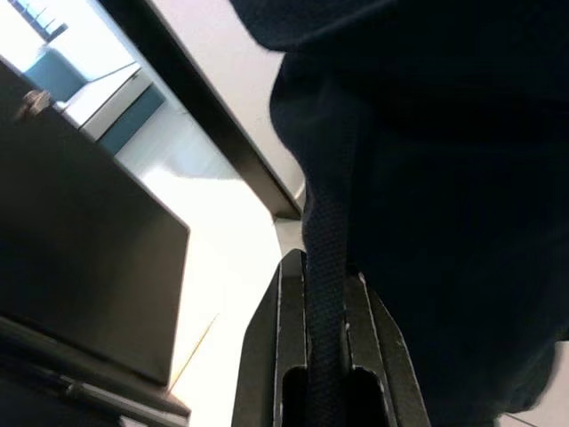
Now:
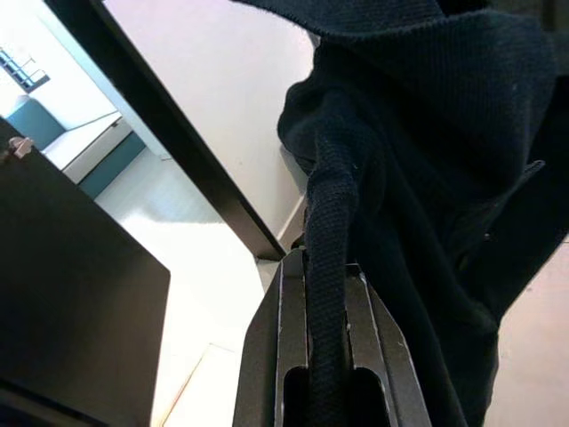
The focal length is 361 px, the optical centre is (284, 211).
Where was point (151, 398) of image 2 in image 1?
[172, 347]
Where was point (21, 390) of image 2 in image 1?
[51, 335]
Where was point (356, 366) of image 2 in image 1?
on the gripper
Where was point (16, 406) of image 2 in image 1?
[47, 350]
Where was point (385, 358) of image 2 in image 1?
on the gripper
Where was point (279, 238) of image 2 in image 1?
[297, 197]
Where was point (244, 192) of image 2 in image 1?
[261, 150]
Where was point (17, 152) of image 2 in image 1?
[34, 106]
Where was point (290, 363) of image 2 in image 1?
on the gripper
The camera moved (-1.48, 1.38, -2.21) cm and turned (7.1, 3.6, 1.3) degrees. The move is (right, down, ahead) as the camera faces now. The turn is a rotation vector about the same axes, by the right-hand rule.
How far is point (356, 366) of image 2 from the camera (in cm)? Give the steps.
Same point in image 1: it moves with the camera, so can't triangulate
Depth by eye ≈ 6.4 cm
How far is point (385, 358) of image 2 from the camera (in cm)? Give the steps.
Same point in image 1: it moves with the camera, so can't triangulate
Depth by eye ≈ 6.6 cm
